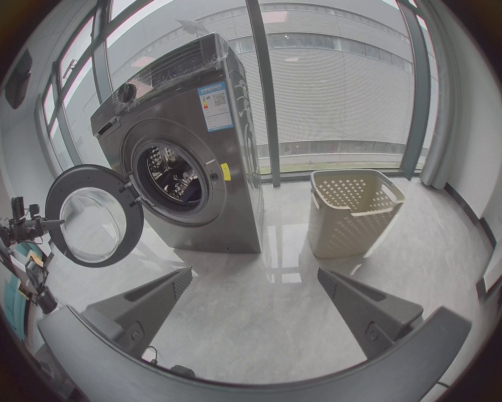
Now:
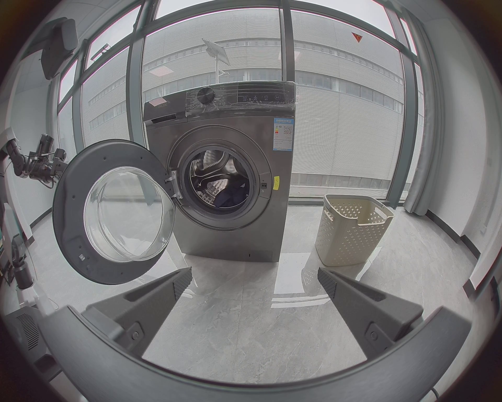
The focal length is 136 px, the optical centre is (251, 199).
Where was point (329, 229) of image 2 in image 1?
[317, 218]
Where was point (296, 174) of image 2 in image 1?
[289, 146]
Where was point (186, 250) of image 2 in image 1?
[172, 244]
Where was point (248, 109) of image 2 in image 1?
[166, 90]
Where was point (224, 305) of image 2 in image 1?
[203, 300]
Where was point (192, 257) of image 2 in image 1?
[178, 251]
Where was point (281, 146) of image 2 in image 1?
[217, 124]
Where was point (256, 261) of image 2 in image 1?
[237, 252]
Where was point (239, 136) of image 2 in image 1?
[168, 125]
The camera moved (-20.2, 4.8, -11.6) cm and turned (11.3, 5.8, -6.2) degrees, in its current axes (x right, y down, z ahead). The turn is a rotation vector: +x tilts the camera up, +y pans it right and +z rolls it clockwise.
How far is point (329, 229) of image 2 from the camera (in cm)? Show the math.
In image 1: (317, 218)
Lens distortion: too large to triangulate
Estimated depth ≈ 63.4 cm
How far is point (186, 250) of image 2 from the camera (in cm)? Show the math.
In image 1: (172, 244)
Lens distortion: too large to triangulate
Estimated depth ≈ 74.0 cm
